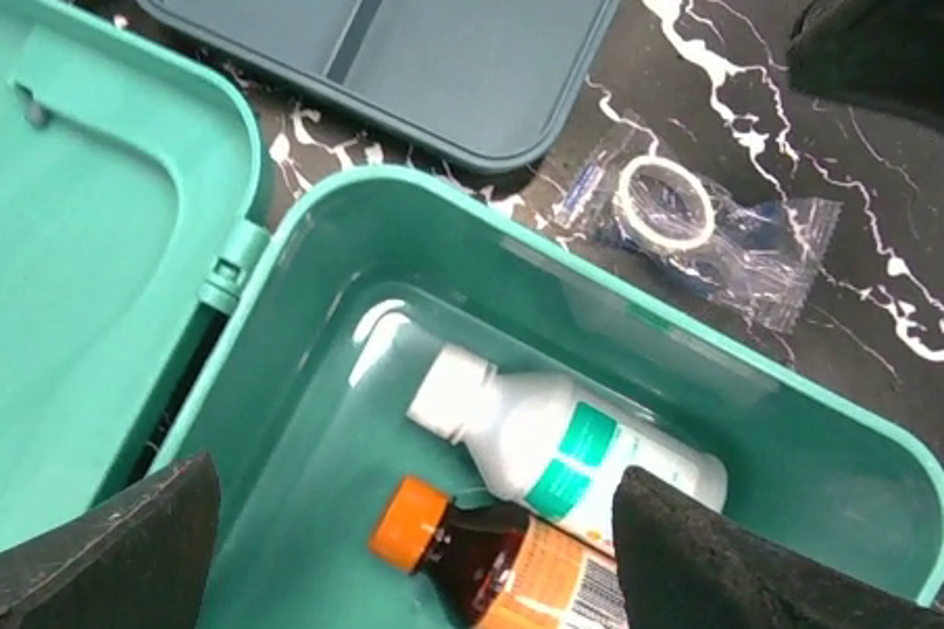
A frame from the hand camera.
(1) How long is a straight line from the fingertips to the orange cap at [401, 540] (millimeters)? A rough figure will do.
Solution: about 108 mm
(2) how far is the hand from the teal label at [557, 490] at the finger tips
Measure in millimeters. A rough figure will do.
Solution: about 109 mm
(3) Quick check: fingertips to the bottle at [522, 584], along the approach axis, how far (millimeters)? A rough figure will do.
Solution: about 30 mm
(4) Tell me if the bottle at [522, 584] is further right than the fingers. (Y/N)
Solution: Y
